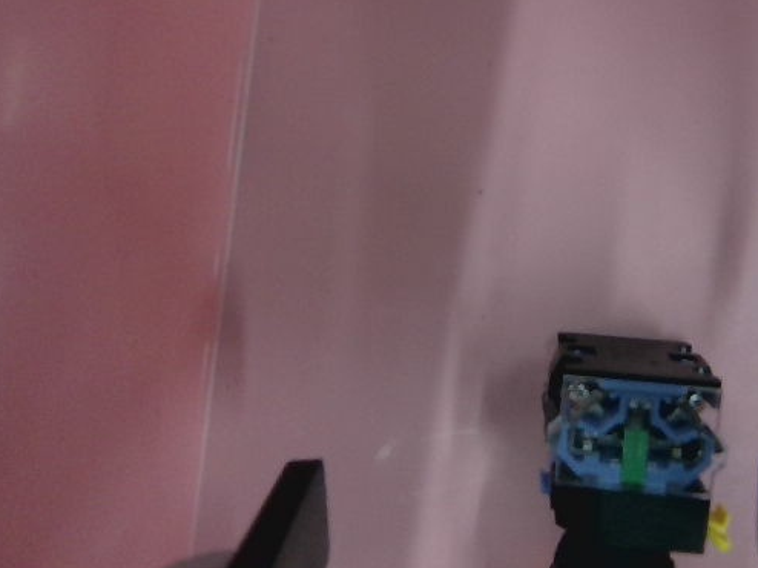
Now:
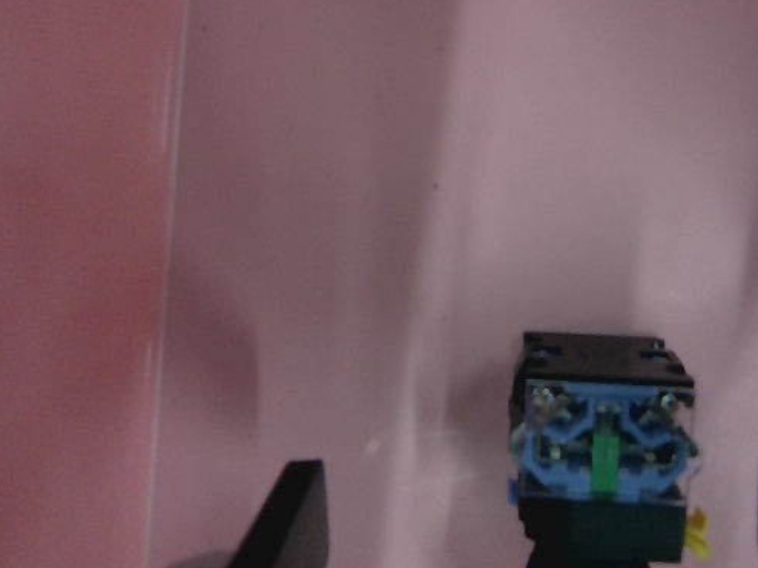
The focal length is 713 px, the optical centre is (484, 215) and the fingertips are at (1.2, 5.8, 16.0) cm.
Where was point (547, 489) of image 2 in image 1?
[580, 479]
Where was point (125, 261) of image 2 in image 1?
[189, 262]
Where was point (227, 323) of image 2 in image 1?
[279, 323]
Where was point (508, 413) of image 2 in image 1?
[542, 407]
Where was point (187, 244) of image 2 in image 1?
[245, 247]
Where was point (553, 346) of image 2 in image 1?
[587, 345]
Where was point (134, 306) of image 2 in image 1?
[194, 306]
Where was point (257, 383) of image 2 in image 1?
[302, 380]
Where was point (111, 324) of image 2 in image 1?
[174, 323]
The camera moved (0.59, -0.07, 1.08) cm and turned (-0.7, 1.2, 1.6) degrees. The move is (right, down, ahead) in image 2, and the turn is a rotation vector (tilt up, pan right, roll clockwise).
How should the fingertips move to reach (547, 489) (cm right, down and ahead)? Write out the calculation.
Same point in image 1: (580, 479)
Lens distortion: small
With the camera's turn undone = (580, 479) rotated by (0.7, -1.2, -1.6) degrees = (572, 466)
Shift in x = 572 - 547 = 25 px
Pixels from centre = 572 - 484 = 88 px
Depth = (focal length · move right - pixels from centre · move ahead) / shift = (713 · 0.59 - 88 · 1.08) / 25 = (420.67 - 95.04) / 25 = 325.63 / 25 = 13.0 cm
Right of the camera = (x - centre x) · depth / focal length = (547 - 484) · 13.0 / 713 = 1.1 cm
Down from the camera = (y - centre y) · depth / focal length = (489 - 215) · 13.0 / 713 = 5.0 cm
From the fingertips = (right, down, depth) - fingertips = (1.1, 5.0, 13.0) - (1.2, 5.8, 16.0) = (-0.1, -0.8, -3.0) cm
If I closed now, would that point be between the fingertips? maybe
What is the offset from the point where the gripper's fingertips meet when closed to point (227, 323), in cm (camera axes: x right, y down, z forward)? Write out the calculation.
Same point in image 1: (279, 323)
Lens distortion: small
With the camera's turn undone = (279, 323) rotated by (0.7, -1.2, -1.6) degrees = (266, 321)
Shift in x = 266 - 227 = 39 px
Pixels from centre = 266 - 484 = -218 px
Depth = (focal length · move right - pixels from centre · move ahead) / shift = (713 · 0.59 - (-218) · 1.08) / 39 = (420.67 - (-235.44)) / 39 = 656.11 / 39 = 16.8 cm
Right of the camera = (x - centre x) · depth / focal length = (227 - 484) · 16.8 / 713 = -6.1 cm
Down from the camera = (y - centre y) · depth / focal length = (323 - 215) · 16.8 / 713 = 2.5 cm
From the fingertips = (right, down, depth) - fingertips = (-6.1, 2.5, 16.8) - (1.2, 5.8, 16.0) = (-7.3, -3.3, 0.8) cm
If I closed now, would that point be between the fingertips? no
